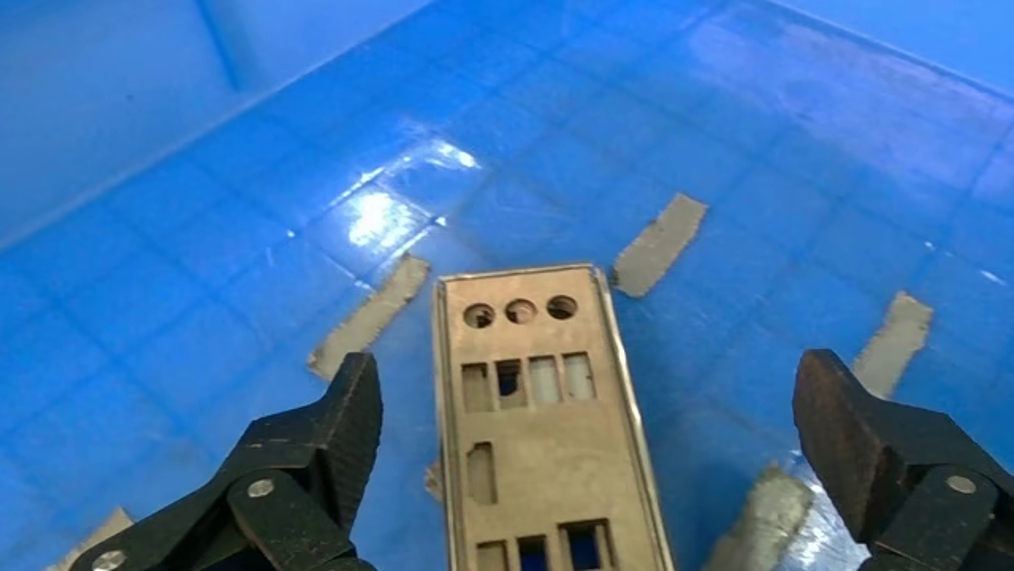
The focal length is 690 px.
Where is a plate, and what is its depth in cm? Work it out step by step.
Pixel: (548, 468)
Opposite edges: (446, 478), (649, 455)
Span in the image = sqrt((649 - 446)^2 + (478 - 455)^2) = 204 px
Real span: about 4.5 cm
Distance from the camera = focal length * real span / span in the image = 690 * 4.5 / 204 = 15.2 cm
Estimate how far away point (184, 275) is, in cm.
20.5
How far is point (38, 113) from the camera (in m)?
0.202
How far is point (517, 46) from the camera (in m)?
0.274
